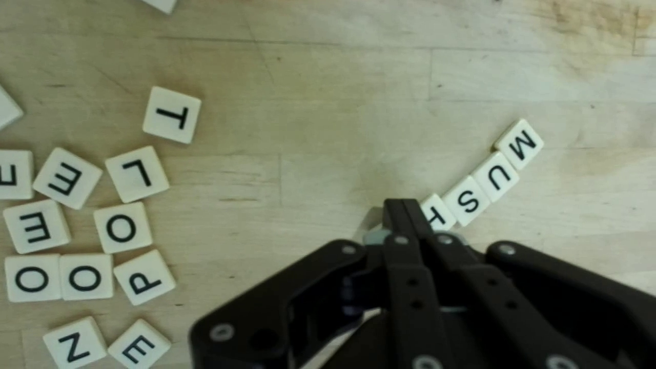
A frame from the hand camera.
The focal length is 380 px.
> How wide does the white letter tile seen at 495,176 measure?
1.8 cm.
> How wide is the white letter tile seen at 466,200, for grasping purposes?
1.8 cm.
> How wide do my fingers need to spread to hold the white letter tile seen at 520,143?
1.9 cm.
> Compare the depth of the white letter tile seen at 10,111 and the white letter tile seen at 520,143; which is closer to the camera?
The white letter tile seen at 10,111.
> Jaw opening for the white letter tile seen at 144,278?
1.9 cm.
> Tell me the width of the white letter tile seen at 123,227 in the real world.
1.9 cm.
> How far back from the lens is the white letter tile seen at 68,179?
14.5 cm.
